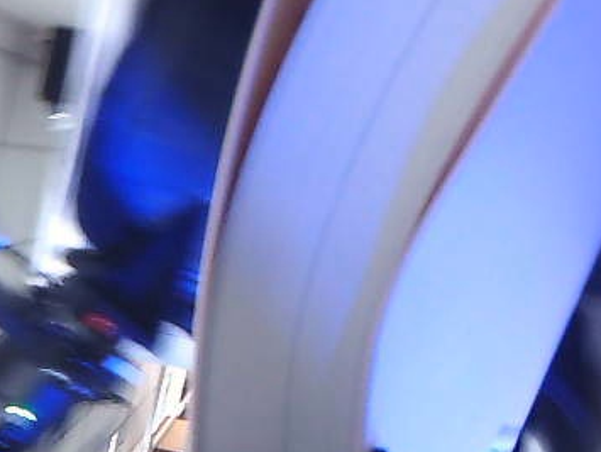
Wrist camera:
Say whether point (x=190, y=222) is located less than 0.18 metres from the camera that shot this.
no
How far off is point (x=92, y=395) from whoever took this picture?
Point (x=92, y=395) is at a depth of 0.421 metres.
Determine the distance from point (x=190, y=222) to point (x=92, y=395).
A string stretched from point (x=190, y=222) to point (x=92, y=395) would measure 0.102 metres.
